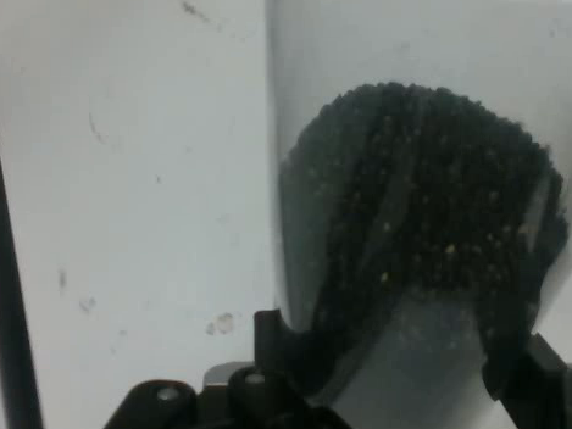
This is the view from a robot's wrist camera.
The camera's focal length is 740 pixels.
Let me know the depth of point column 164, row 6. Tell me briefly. 57.2 cm.
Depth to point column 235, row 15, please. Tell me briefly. Somewhere near 52.1 cm.
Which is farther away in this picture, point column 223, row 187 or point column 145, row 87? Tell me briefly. Point column 145, row 87, by depth.
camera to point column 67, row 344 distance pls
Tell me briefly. Estimated at 50.5 cm.
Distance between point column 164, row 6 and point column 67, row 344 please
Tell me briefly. Approximately 26.6 cm.
